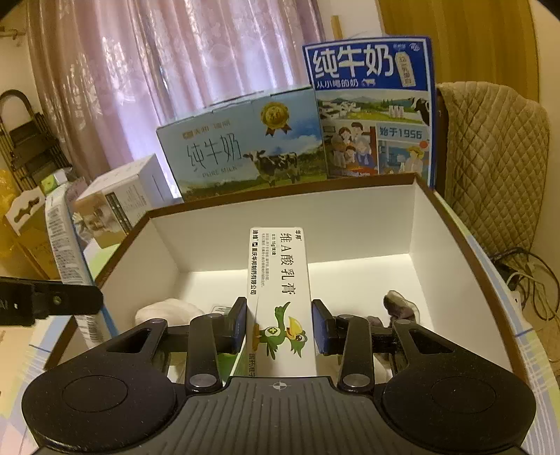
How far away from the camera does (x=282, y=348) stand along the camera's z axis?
12.1 cm

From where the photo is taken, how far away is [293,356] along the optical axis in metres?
0.119

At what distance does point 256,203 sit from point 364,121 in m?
0.269

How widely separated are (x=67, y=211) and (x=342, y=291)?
0.937ft

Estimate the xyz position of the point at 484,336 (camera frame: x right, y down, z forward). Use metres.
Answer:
(0.135, 0.062, 0.125)

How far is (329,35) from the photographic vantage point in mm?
893

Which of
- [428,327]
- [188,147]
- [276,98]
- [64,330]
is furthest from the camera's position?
[188,147]

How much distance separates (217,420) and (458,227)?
211 millimetres

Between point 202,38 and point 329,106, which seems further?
point 202,38

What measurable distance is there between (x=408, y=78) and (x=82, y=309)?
1.565ft

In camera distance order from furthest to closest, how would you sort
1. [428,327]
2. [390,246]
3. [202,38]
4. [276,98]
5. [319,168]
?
1. [202,38]
2. [319,168]
3. [276,98]
4. [390,246]
5. [428,327]

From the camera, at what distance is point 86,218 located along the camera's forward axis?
1.510 feet

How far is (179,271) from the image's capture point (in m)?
0.384

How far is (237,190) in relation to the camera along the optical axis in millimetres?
469

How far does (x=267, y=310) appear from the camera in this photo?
134 mm

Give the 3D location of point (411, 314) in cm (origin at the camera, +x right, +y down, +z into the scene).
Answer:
(12.1, 6.7, 21.5)

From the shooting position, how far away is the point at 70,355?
167 mm

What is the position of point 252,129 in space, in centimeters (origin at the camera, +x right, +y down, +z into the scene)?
(-4.5, -18.6, 40.4)

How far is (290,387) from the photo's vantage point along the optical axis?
56 millimetres

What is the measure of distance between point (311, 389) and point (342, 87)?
0.464m

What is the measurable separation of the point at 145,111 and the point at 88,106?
0.456 meters

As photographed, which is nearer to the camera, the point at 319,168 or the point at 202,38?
the point at 319,168

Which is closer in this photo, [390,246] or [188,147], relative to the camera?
[390,246]
